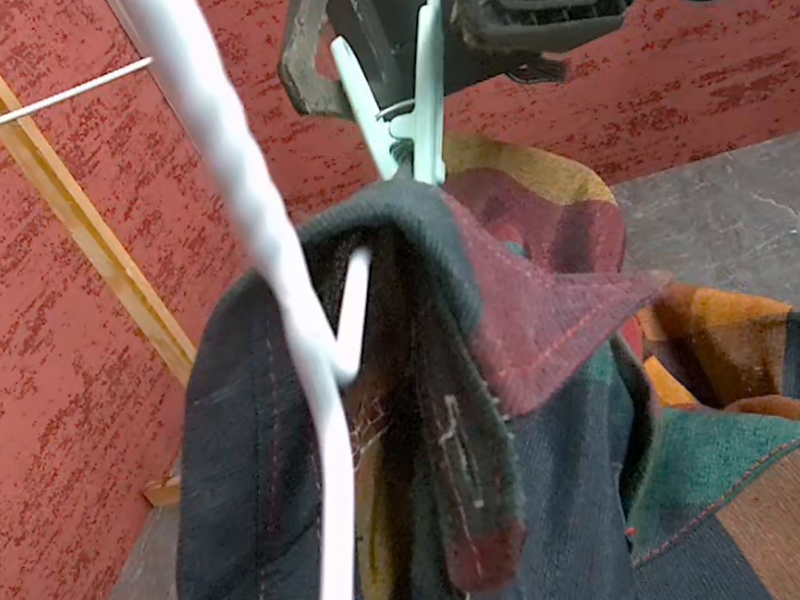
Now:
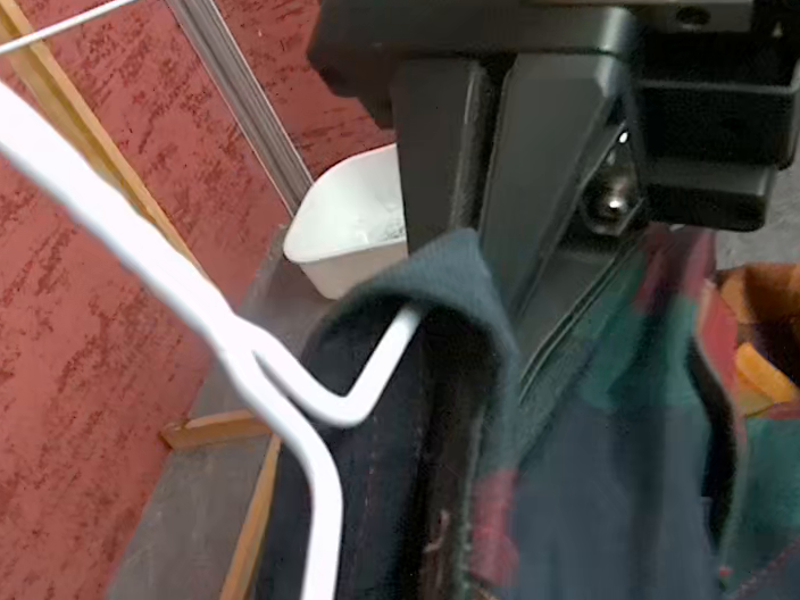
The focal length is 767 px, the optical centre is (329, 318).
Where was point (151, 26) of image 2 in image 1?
[139, 101]
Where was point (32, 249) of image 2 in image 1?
[18, 311]
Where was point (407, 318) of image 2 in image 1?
moved
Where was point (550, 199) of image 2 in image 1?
moved
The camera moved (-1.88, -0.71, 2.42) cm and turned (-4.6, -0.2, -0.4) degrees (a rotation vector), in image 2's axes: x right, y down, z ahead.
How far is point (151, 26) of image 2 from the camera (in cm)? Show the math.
Match in image 1: (139, 101)
Lens distortion: small, but non-square pixels can throw off triangulation
Estimated depth ≈ 80.5 cm
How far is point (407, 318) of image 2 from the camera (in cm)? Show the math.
Match in image 1: it moved, so can't triangulate
Estimated depth ≈ 12.1 cm
